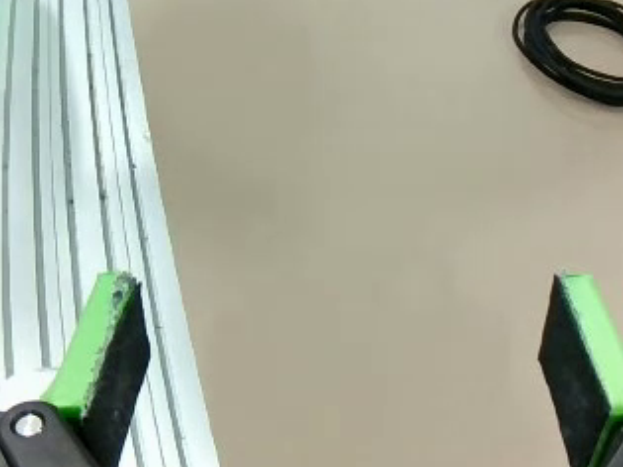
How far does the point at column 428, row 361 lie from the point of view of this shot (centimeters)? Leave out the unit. 38
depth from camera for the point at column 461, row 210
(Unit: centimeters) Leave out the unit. 45
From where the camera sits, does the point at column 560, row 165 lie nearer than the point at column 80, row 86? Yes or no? yes
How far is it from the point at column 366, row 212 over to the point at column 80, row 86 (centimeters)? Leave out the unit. 40
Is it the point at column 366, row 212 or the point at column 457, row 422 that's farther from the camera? point at column 366, row 212
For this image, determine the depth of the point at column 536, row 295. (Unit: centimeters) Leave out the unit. 42
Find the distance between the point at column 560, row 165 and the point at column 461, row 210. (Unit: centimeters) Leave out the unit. 9
